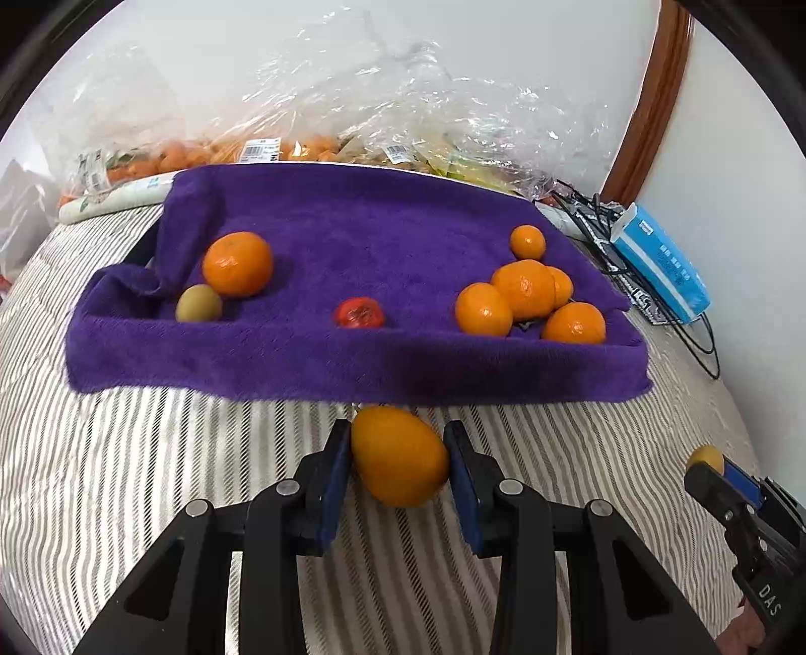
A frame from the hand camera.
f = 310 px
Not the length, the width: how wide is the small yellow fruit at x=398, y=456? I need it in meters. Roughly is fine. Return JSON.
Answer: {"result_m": 0.03}
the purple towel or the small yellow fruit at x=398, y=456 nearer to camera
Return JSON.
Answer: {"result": "small yellow fruit"}
